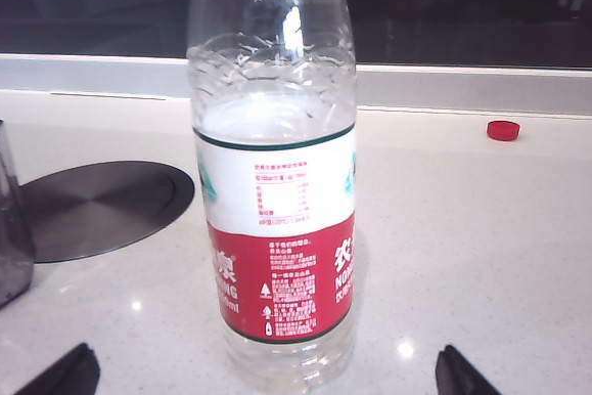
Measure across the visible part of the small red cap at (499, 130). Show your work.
Physical span: about 3.5 cm
Opposite edges: (486, 130), (519, 130)
Span in the image = 519 - 486 = 33 px
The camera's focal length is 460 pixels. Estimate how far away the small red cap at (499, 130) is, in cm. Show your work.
Depth = focal length * physical span / span in the image = 460 * 3.5 / 33 = 48.8 cm
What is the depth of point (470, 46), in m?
0.581
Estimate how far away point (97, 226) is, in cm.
36.3
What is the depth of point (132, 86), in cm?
67.3
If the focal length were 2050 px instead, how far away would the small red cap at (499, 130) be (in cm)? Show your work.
Depth = focal length * physical span / span in the image = 2050 * 3.5 / 33 = 217.4 cm
